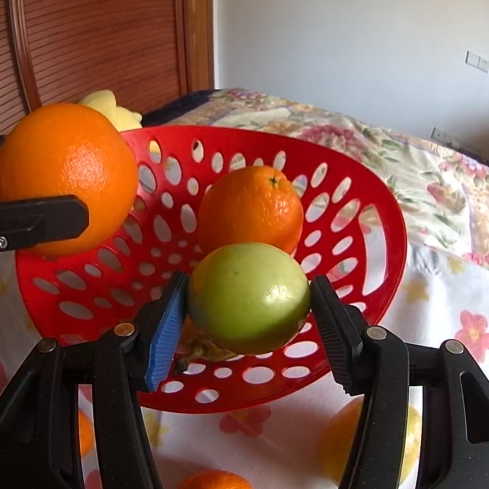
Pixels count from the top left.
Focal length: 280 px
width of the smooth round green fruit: 4.8 centimetres
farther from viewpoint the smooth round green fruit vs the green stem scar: the green stem scar
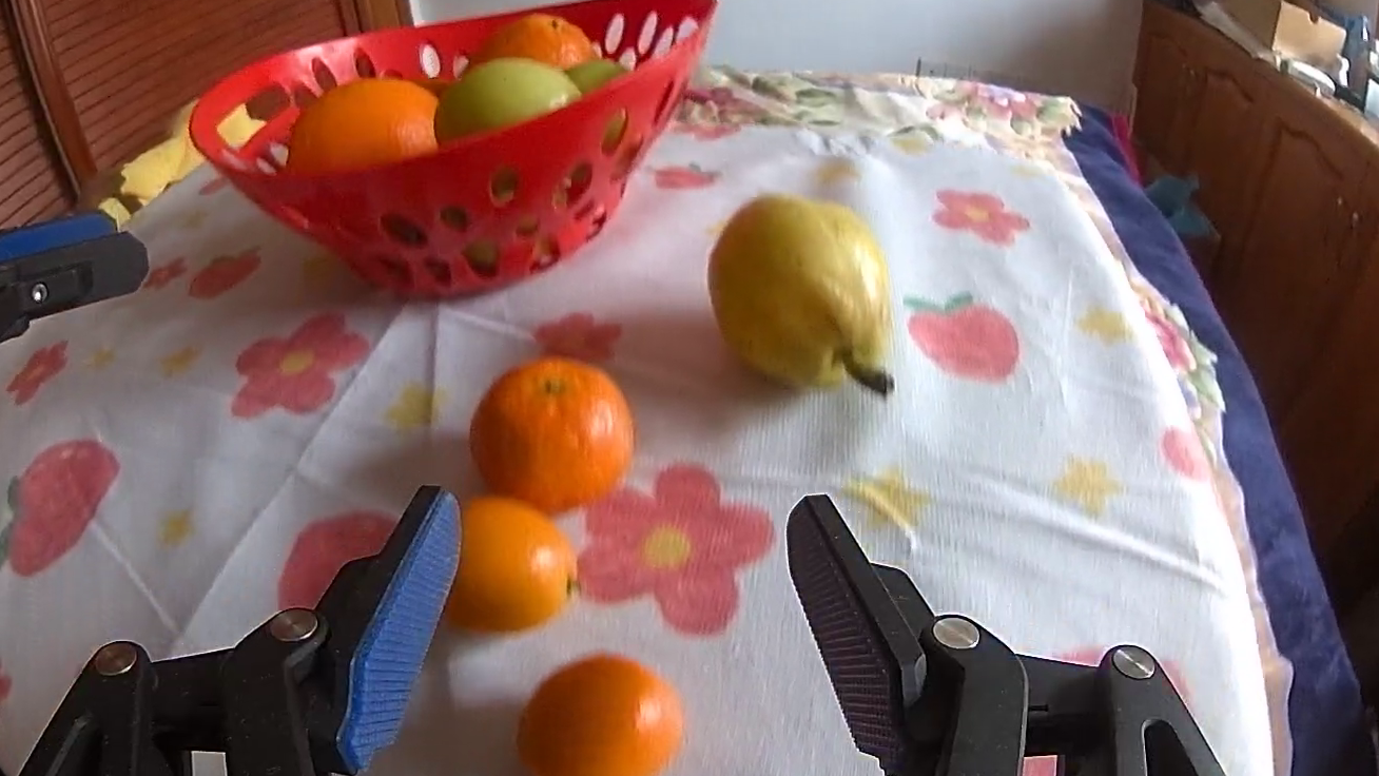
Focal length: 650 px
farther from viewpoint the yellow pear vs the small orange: the yellow pear
